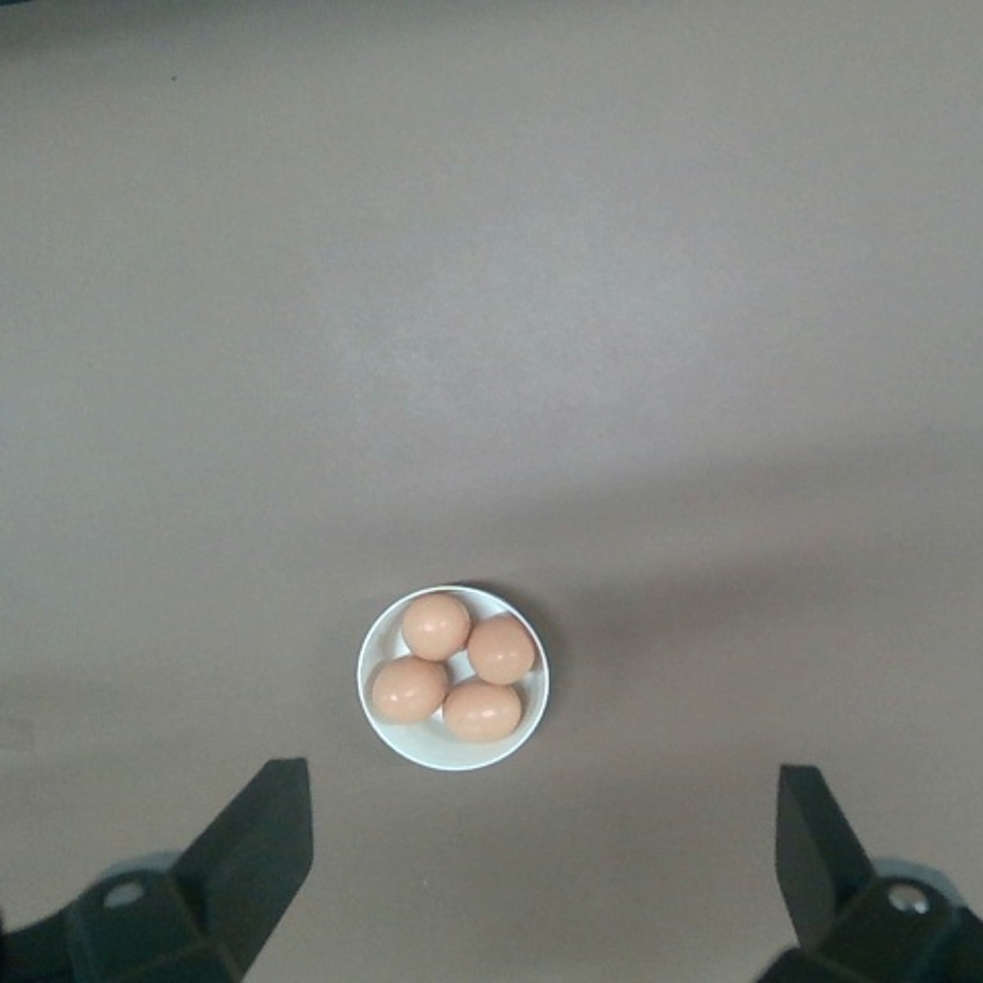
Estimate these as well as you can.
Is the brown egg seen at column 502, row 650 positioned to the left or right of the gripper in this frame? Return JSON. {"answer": "left"}
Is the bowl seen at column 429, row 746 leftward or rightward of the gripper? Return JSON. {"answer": "left"}
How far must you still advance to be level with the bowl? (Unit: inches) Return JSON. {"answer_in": 12.9}
